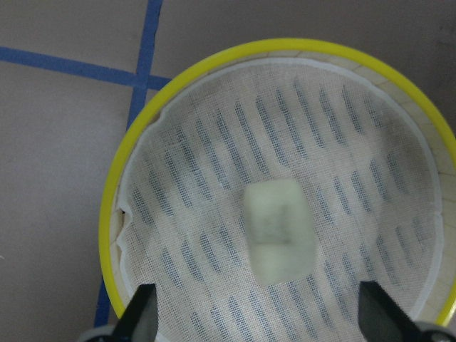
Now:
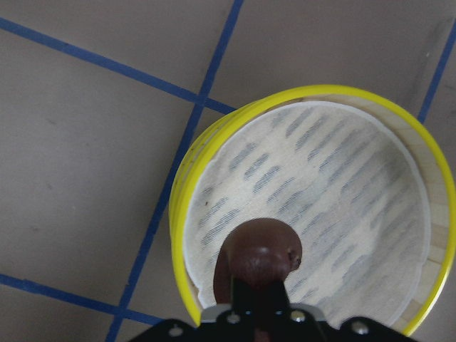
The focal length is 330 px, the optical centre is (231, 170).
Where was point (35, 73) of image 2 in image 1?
out of view
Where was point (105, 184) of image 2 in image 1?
[34, 219]
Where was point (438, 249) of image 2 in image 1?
out of view
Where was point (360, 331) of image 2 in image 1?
on the gripper
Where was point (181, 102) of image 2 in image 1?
[114, 89]
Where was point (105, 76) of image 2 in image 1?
[5, 72]
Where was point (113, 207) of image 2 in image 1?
[51, 248]
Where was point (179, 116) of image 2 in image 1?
[116, 109]
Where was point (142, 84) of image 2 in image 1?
[56, 73]
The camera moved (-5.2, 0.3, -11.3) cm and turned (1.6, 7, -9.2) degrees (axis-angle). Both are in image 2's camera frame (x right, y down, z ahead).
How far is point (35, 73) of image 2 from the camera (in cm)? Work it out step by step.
Match in image 1: out of view, so can't triangulate
Estimated depth ≈ 32.2 cm
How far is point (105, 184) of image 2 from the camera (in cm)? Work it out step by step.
Match in image 1: (34, 219)
Lens distortion: small
Corrected for the turn = (34, 219) rotated by (-1.6, -7, 9.2) degrees = (-33, 195)
Disparity in x = -33 - 105 = -138 px
Pixels from centre = -33 - 231 = -264 px
Depth = (focal length × move right - pixels from centre × move ahead) / disparity = (330 × (-5.2) - (-264) × (-11.3)) / (-138) = (-1716 - 2983.2) / (-138) = -4699.2 / (-138) = 34.1 cm
